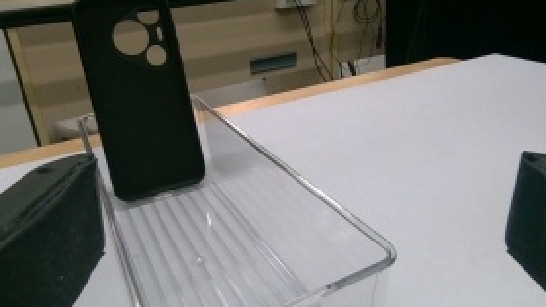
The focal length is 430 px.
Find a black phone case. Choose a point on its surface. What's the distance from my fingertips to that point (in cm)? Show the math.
Where the fingertips would meet: pixel (293, 170), depth ≈ 11.4 cm
Black phone case: pixel (108, 30), depth ≈ 34.2 cm
Forward = object depth − fingertip depth = 34.2 − 11.4 = 22.8 cm
Right of the fingertips ≈ -13.0 cm
Down from the fingertips ≈ -9.8 cm
Distance = √(forward² + right² + down²) = √(22.8² + (-13.0)² + (-9.8)²) = 28.0 cm
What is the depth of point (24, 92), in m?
1.347
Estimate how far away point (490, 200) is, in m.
0.327
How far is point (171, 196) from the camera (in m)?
0.358
